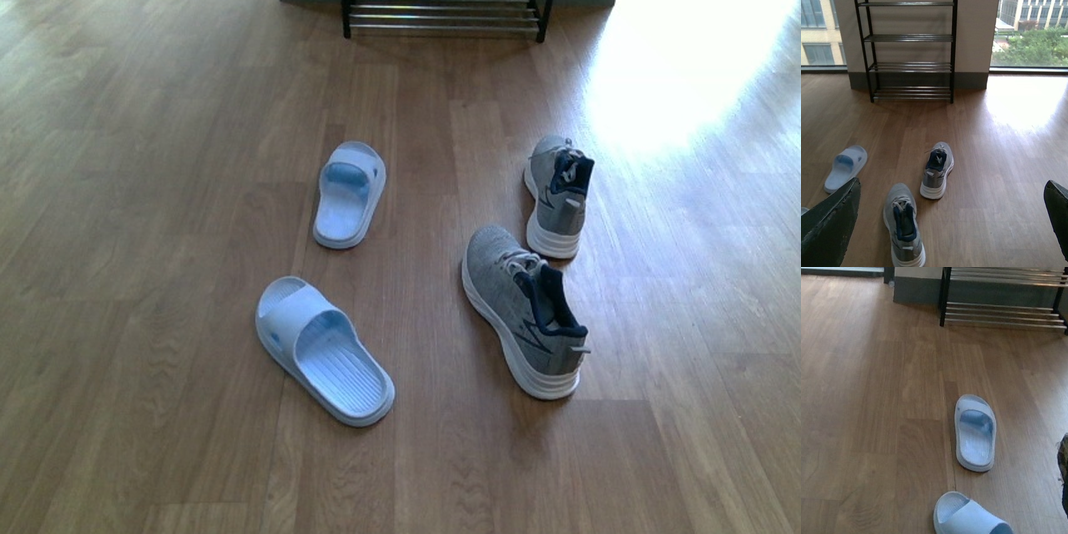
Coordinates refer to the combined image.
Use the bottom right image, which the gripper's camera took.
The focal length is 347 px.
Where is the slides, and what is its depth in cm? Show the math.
Location: (975, 431)
Edge pixels: (955, 433), (995, 433)
Size in the image = 995 - 955 = 40 px
Real size ≈ 8.9 cm
Depth = focal length × real size / size in the image = 347 × 8.9 / 40 = 77.2 cm
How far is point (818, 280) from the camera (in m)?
1.799
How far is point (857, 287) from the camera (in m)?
1.709
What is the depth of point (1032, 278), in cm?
141.2
